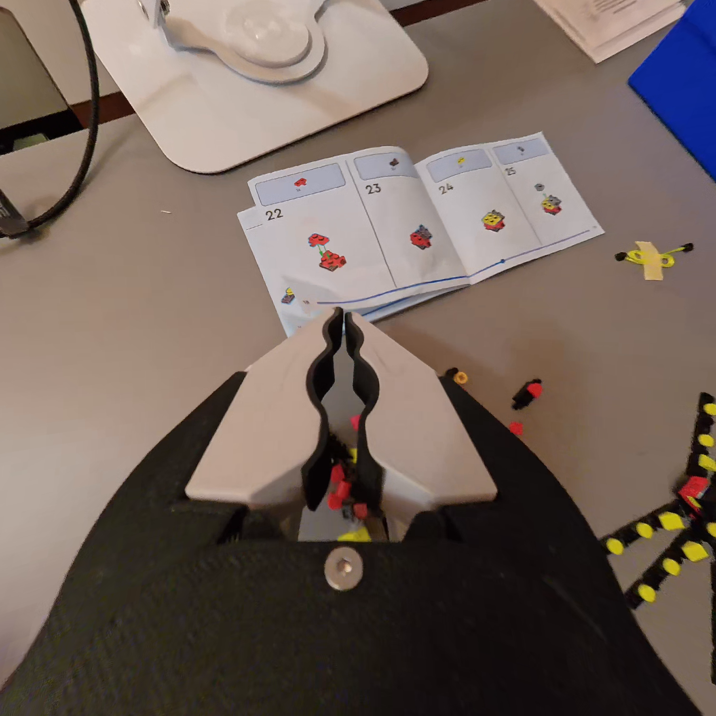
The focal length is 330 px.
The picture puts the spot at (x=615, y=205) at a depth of 275 millimetres.
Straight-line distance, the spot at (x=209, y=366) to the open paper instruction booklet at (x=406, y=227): 148 millimetres.
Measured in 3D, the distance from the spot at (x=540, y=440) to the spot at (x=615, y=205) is 214 millimetres.
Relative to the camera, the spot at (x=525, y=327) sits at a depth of 234 millimetres.
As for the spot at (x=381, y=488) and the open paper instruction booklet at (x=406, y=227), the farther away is the open paper instruction booklet at (x=406, y=227).
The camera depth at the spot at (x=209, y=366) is 189 millimetres.
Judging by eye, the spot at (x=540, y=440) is 218 millimetres from the camera.
